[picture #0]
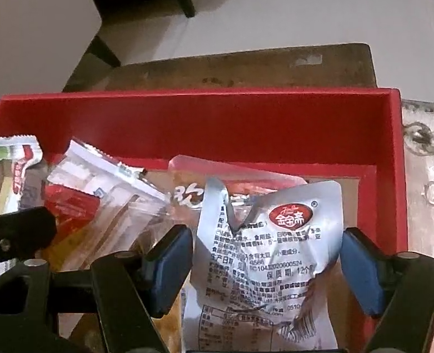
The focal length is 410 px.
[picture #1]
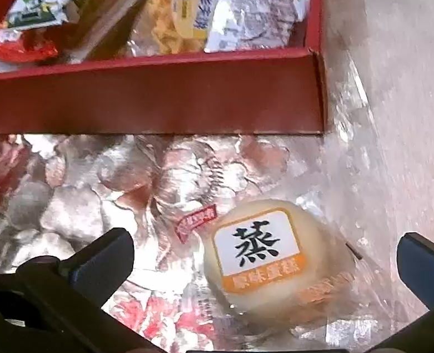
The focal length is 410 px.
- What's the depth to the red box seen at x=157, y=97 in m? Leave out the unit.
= 0.223
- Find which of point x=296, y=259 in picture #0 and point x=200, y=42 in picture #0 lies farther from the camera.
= point x=200, y=42 in picture #0
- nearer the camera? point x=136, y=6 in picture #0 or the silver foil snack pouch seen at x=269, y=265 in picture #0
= silver foil snack pouch seen at x=269, y=265 in picture #0
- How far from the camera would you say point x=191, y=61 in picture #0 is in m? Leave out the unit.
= 0.413
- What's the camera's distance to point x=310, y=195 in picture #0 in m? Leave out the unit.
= 0.141
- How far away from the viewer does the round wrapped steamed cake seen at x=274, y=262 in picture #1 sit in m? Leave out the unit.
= 0.169
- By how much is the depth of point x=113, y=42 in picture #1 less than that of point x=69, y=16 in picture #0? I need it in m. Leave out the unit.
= 0.382
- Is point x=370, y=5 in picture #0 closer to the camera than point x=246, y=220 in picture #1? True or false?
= False.
